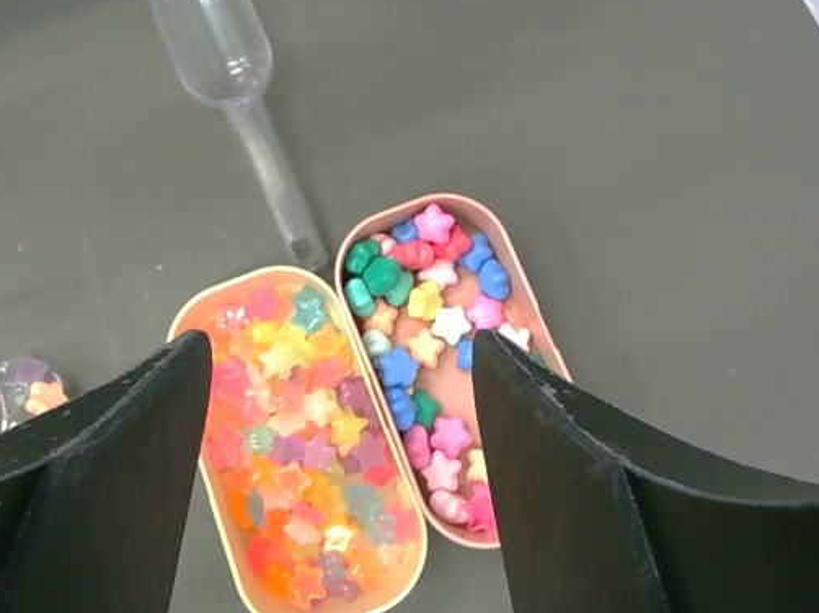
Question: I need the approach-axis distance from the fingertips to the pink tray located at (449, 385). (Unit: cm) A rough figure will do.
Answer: About 11 centimetres.

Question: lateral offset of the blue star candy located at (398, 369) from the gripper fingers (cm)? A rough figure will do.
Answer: Right by 3 centimetres.

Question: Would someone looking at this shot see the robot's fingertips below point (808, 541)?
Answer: No.

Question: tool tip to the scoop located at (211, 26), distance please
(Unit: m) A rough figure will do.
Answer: About 0.36 metres.

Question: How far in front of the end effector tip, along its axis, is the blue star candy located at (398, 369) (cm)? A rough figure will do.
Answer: About 10 centimetres.

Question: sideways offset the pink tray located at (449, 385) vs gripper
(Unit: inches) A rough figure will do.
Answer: Right by 2 inches.

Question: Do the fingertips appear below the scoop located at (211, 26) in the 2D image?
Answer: Yes.

